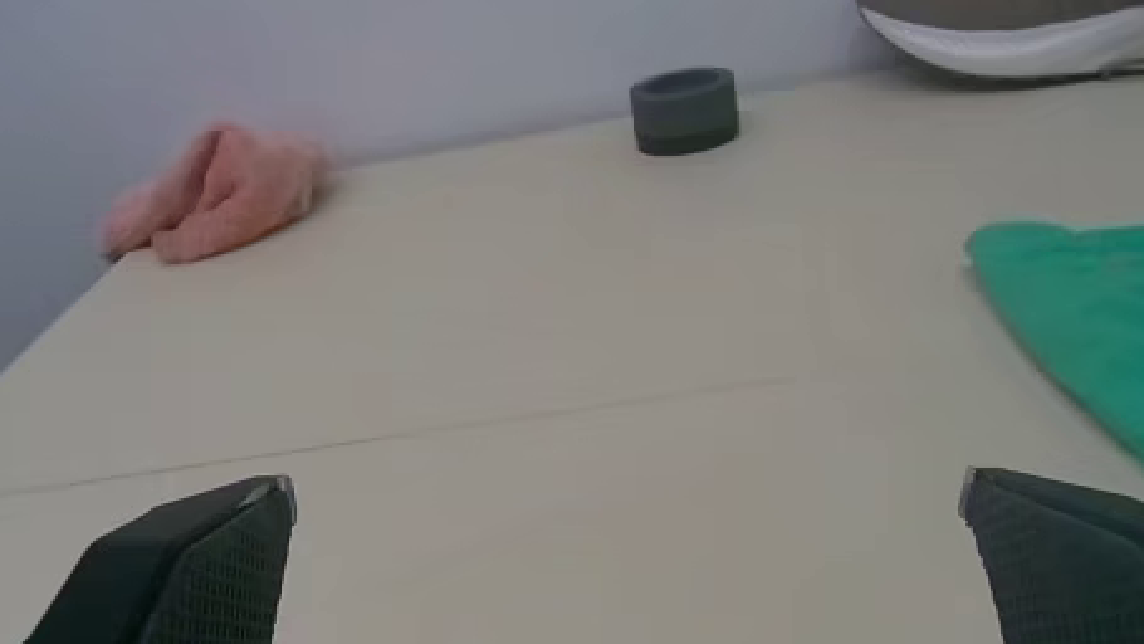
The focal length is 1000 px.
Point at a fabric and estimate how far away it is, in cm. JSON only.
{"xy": [237, 184], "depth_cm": 59.1}
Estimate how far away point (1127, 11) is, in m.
0.514
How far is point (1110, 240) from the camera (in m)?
0.361
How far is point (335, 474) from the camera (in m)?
0.347
